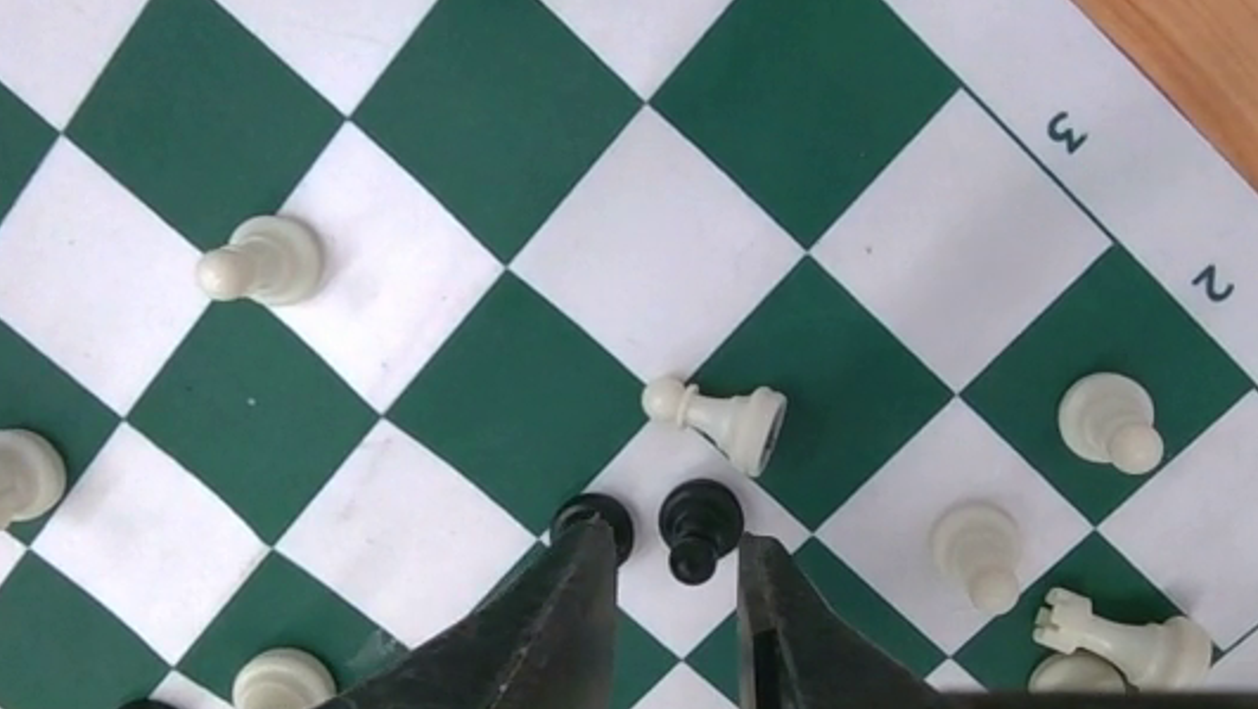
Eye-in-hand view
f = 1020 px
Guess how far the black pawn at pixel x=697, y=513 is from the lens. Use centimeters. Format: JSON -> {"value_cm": 18.6}
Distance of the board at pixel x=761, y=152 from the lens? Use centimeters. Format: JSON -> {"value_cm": 17.2}
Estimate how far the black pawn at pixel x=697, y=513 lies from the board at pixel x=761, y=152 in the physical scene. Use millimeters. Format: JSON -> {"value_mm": 64}
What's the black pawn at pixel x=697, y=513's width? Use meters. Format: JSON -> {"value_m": 0.015}
